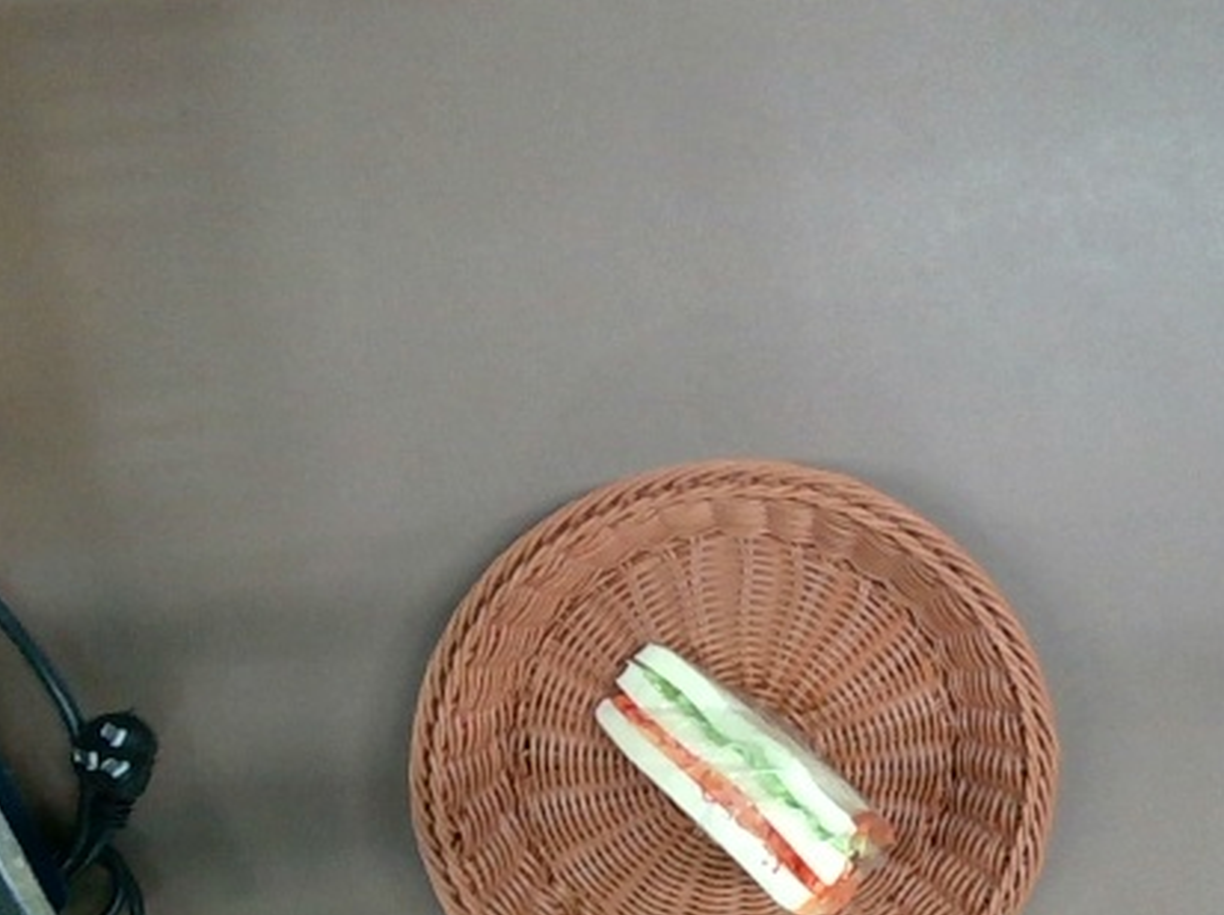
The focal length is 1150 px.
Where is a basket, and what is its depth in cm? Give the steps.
Position in the image: (555, 910)
Opposite edges: (410, 768), (1056, 768)
Apparent size = 1056 - 410 = 646 px
True size ≈ 29.3 cm
Depth = focal length · true size / apparent size = 1150 · 29.3 / 646 = 52.2 cm
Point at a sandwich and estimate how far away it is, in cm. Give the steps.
Position in the image: (739, 777)
Opposite edges: (695, 825), (784, 733)
Apparent size = √((784 - 695)² + (825 - 733)²) = 128 px
True size ≈ 5.4 cm
Depth = focal length · true size / apparent size = 1150 · 5.4 / 128 = 48.5 cm
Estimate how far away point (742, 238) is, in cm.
53.0
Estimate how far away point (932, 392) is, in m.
0.547
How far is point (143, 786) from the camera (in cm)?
56.0
